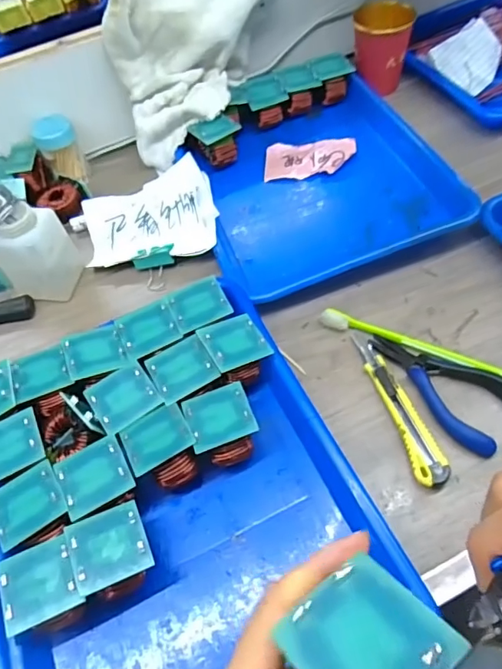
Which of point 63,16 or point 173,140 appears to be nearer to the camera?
point 173,140

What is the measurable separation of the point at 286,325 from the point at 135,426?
0.556 feet

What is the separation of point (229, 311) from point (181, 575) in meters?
0.20

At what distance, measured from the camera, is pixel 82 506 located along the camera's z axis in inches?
13.18

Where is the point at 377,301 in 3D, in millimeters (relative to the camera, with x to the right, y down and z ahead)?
(117, -31, 458)

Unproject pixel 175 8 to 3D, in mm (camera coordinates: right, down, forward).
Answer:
(-82, -355, 539)

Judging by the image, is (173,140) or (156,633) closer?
(156,633)

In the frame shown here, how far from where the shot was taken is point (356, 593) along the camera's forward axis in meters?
0.17

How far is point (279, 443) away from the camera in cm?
38.8

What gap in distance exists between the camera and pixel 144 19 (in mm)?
537

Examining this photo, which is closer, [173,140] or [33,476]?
[33,476]

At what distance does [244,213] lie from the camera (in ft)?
1.78

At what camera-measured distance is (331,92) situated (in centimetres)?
62.4

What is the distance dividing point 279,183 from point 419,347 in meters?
0.26

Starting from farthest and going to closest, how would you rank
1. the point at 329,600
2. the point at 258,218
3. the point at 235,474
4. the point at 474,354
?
the point at 258,218, the point at 474,354, the point at 235,474, the point at 329,600

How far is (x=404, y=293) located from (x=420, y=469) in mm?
173

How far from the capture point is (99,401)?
37.7cm

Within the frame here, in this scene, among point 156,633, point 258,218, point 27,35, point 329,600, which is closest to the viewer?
point 329,600

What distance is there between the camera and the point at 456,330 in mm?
434

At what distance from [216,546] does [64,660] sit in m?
0.12

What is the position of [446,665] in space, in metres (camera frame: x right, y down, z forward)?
(0.057, 0.097, 0.146)

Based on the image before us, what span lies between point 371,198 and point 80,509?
0.41 metres

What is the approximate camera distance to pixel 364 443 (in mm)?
387
